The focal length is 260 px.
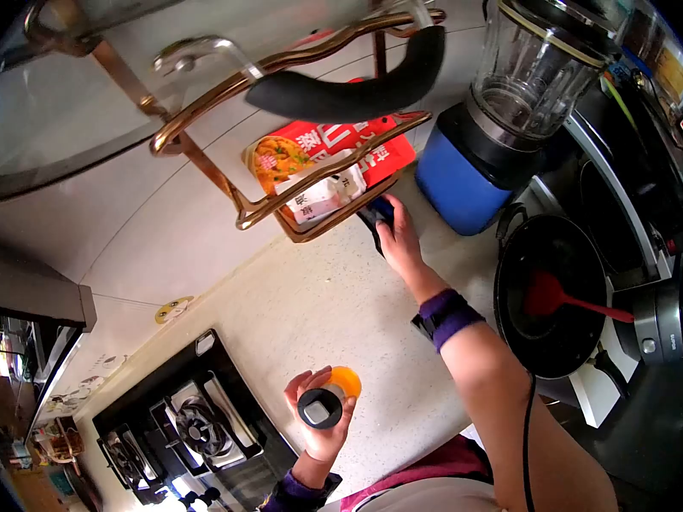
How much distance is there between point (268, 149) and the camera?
0.282m

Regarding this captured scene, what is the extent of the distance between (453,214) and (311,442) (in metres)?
0.461

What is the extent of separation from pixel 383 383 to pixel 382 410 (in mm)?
58

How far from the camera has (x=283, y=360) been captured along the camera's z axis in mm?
492

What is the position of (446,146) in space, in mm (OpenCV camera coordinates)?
(165, -171, 363)

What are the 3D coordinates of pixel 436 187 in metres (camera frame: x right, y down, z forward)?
(0.174, -0.125, 0.450)

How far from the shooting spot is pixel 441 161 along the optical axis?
392 millimetres

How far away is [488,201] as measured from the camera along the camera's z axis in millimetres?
368

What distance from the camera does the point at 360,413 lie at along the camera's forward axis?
17.60 inches

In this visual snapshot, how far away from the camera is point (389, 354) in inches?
18.51

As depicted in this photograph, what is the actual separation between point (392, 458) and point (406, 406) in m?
0.128

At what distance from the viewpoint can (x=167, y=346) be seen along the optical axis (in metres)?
0.510

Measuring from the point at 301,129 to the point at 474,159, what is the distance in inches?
9.87

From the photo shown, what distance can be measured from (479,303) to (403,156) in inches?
12.87

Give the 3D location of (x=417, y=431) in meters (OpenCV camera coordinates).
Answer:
(0.156, 0.356, 0.432)

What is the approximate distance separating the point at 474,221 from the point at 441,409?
1.239 feet

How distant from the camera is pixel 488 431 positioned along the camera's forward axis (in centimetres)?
23.1

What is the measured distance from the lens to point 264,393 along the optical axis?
1.575ft
